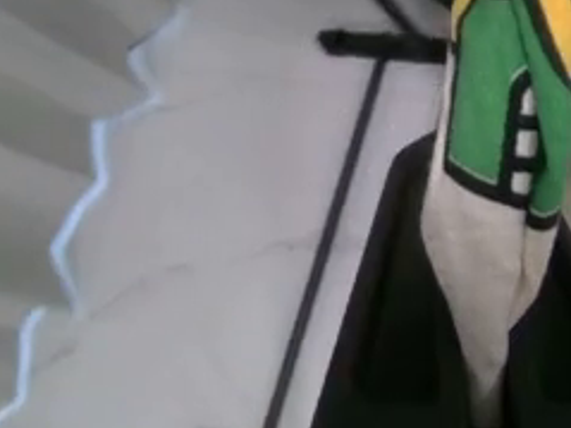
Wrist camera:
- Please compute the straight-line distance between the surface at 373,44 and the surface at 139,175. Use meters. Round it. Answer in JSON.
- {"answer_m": 0.5}
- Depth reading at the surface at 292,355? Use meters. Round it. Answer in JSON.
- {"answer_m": 1.2}
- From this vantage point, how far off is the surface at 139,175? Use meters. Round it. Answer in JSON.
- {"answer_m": 1.5}
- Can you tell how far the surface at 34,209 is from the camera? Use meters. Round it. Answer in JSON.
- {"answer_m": 1.5}
